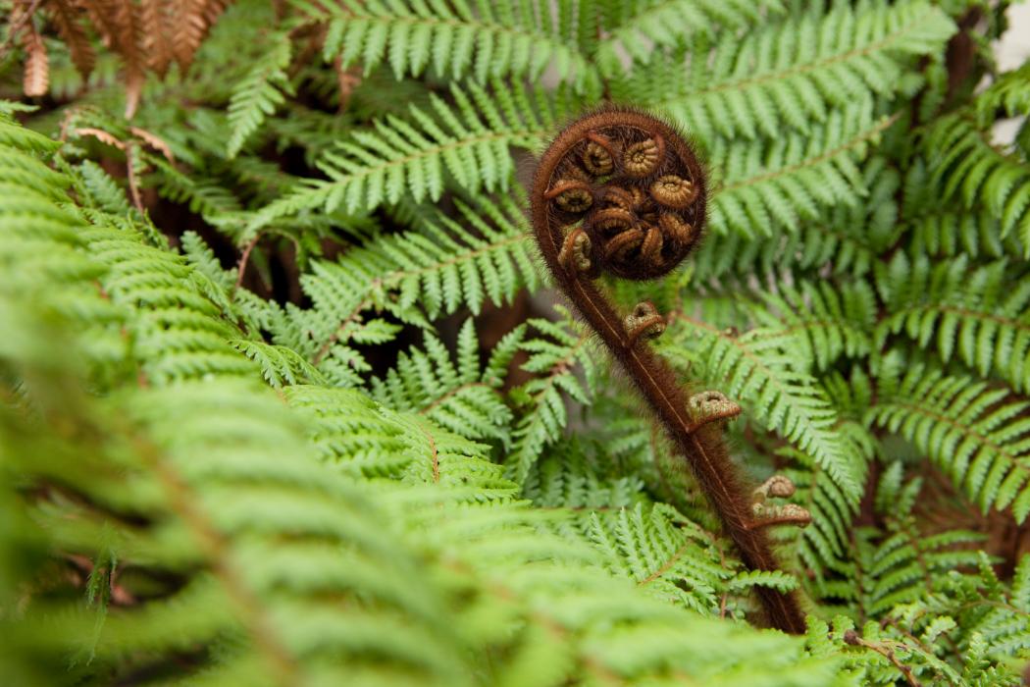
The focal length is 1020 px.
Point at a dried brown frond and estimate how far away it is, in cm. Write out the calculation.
Position in the image: (35, 64)
Edges: (29, 23), (37, 96)
Apparent size = sqrt((37 - 29)**2 + (96 - 23)**2) = 73 px
Physical size ~ 3.9 cm
Depth = focal length * physical size / apparent size = 1020 * 3.9 / 73 = 54.5 cm
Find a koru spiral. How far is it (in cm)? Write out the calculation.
Position in the image: (645, 235)
Edges: (580, 120), (786, 630)
Apparent size = sqrt((786 - 580)**2 + (630 - 120)**2) = 550 px
Physical size ~ 22.6 cm
Depth = focal length * physical size / apparent size = 1020 * 22.6 / 550 = 41.9 cm
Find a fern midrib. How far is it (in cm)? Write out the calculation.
Position in the image: (815, 160)
Edges: (716, 199), (900, 117)
Apparent size = sqrt((900 - 716)**2 + (199 - 117)**2) = 201 px
Physical size ~ 11.7 cm
Depth = focal length * physical size / apparent size = 1020 * 11.7 / 201 = 59.4 cm
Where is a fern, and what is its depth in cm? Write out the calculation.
Position in the image: (427, 153)
Edges: (250, 222), (562, 104)
Apparent size = sqrt((562 - 250)**2 + (222 - 104)**2) = 334 px
Physical size ~ 18.6 cm
Depth = focal length * physical size / apparent size = 1020 * 18.6 / 334 = 56.8 cm
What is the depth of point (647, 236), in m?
0.42
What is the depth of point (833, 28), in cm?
60.6
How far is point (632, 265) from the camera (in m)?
0.42
